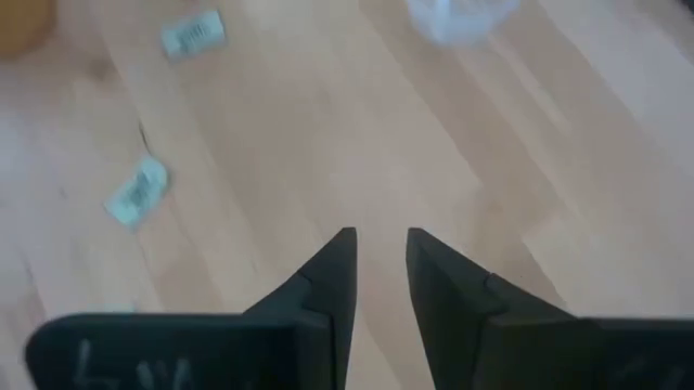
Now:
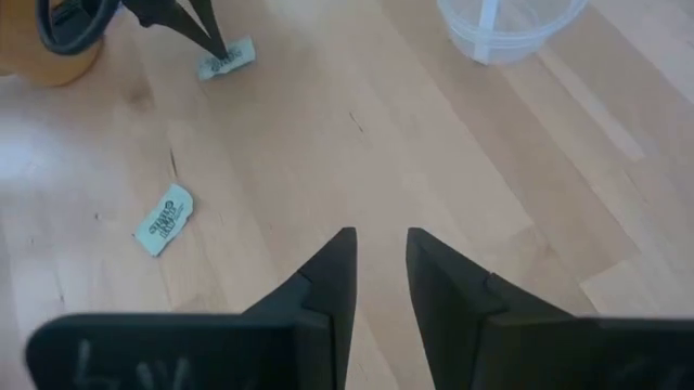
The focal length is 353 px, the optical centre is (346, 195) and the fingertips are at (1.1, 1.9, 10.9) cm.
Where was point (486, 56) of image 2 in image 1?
[442, 35]
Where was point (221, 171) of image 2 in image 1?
[194, 144]
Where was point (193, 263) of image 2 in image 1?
[170, 234]
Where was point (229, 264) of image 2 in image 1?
[207, 234]
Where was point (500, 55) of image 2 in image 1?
[454, 37]
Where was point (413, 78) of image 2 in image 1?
[377, 56]
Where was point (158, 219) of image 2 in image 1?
[131, 192]
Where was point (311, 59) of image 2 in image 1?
[279, 39]
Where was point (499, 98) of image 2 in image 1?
[453, 76]
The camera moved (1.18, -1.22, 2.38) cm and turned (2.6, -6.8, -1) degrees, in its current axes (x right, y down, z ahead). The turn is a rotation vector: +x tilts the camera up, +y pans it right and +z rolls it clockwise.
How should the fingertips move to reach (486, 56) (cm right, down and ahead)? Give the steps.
In image 1: (442, 35)
Lens distortion: small
Corrected for the turn = (442, 35) rotated by (-2.6, 6.8, 1) degrees = (489, 50)
Shift in y = 50 − 56 = -6 px, too small to triangulate
Depth ≈ 28.3 cm
Right of the camera = (x − centre x) × depth ÷ focal length = (486 − 346) × 28.3 ÷ 353 = 11.2 cm
Down from the camera = (y − centre y) × depth ÷ focal length = (56 − 195) × 28.3 ÷ 353 = -11.1 cm
Offset = (right, down, depth) − fingertips = (11.2, -11.1, 28.3) − (1.1, 1.9, 10.9) = (10.1, -13.0, 17.4) cm
If I closed now, would that point be between the fingertips? no
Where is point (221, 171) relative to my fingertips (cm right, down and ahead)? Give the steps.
In image 1: (194, 144)
Lens distortion: small
Corrected for the turn = (194, 144) rotated by (-2.6, 6.8, 1) degrees = (243, 160)
Shift in x = 243 − 221 = 22 px
Pixels from centre = 243 − 346 = -103 px
Depth = (focal length × move right − pixels from centre × move ahead) ÷ shift = (353 × 1.18 − (-103) × 2.38) ÷ 22 = (416.54 − (-245.14)) ÷ 22 = 661.68 ÷ 22 = 30.1 cm
Right of the camera = (x − centre x) × depth ÷ focal length = (221 − 346) × 30.1 ÷ 353 = -10.7 cm
Down from the camera = (y − centre y) × depth ÷ focal length = (171 − 195) × 30.1 ÷ 353 = -2.0 cm
Offset = (right, down, depth) − fingertips = (-10.7, -2.0, 30.1) − (1.1, 1.9, 10.9) = (-11.8, -3.9, 19.2) cm
If I closed now, would that point be between the fingertips? no
